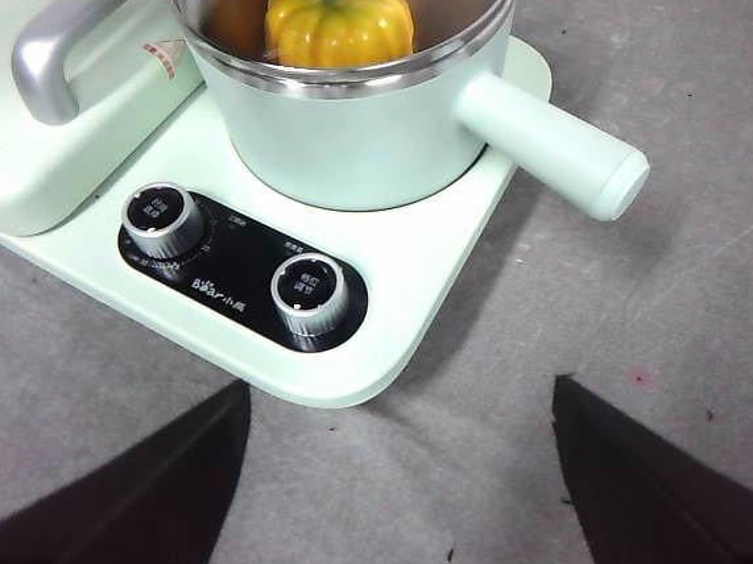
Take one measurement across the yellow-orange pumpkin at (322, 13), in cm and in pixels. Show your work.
True size ~ 7.7 cm
Endpoints: (266, 17), (409, 9)
Size in the image = sqrt((409 - 266)**2 + (17 - 9)**2) = 143 px
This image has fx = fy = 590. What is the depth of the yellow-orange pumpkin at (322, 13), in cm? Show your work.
Distance from the camera = focal length * true size / size in the image = 590 * 7.7 / 143 = 31.8 cm
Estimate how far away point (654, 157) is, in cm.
39.3
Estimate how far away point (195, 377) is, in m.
0.320
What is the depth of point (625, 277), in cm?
34.7
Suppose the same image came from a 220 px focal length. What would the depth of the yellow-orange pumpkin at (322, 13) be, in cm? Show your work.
Distance from the camera = focal length * true size / size in the image = 220 * 7.7 / 143 = 11.8 cm
